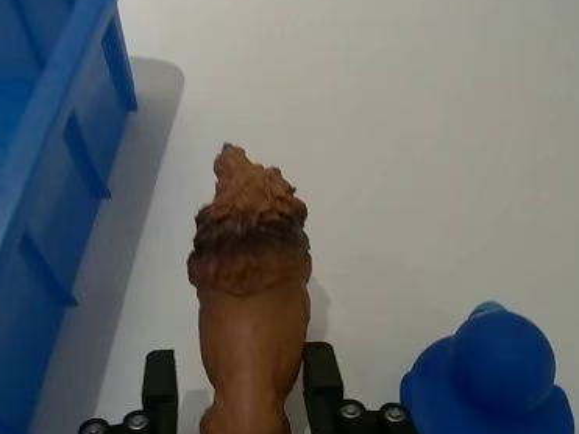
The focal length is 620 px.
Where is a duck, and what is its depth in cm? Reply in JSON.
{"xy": [490, 403], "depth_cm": 16.0}
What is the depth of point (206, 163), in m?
0.253
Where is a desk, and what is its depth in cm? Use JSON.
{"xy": [506, 74], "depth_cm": 27.0}
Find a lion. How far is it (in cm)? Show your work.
Location: (252, 309)
Edges: (198, 319), (309, 319)
Apparent size = 309 - 198 = 111 px
Actual size ≈ 3.1 cm
Distance from the camera = focal length · actual size / apparent size = 620 · 3.1 / 111 = 17.3 cm
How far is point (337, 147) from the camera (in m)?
0.253
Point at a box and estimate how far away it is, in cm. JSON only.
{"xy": [61, 174], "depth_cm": 19.6}
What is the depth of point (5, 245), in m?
0.153
